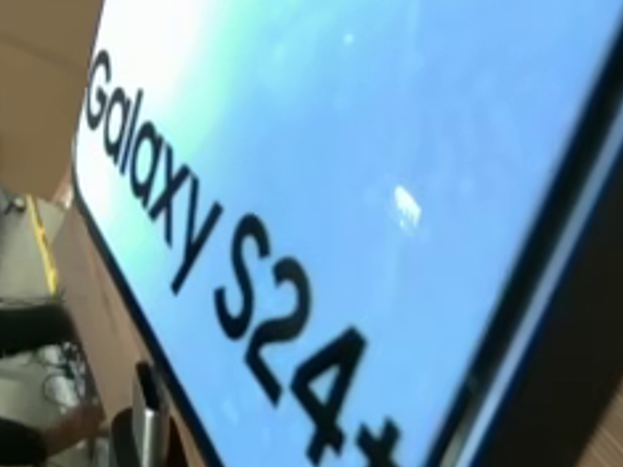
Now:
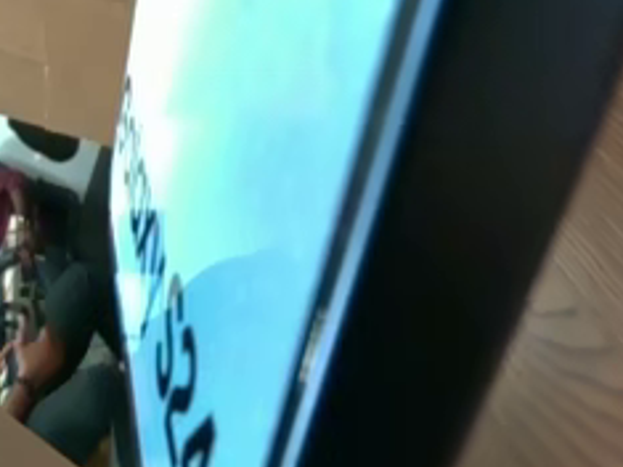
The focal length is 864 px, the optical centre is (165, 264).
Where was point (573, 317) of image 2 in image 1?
hidden
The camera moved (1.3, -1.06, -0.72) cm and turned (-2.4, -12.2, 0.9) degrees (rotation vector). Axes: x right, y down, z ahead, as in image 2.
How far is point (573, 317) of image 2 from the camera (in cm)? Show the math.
Match in image 1: hidden, so can't triangulate
Estimated depth: about 42.9 cm
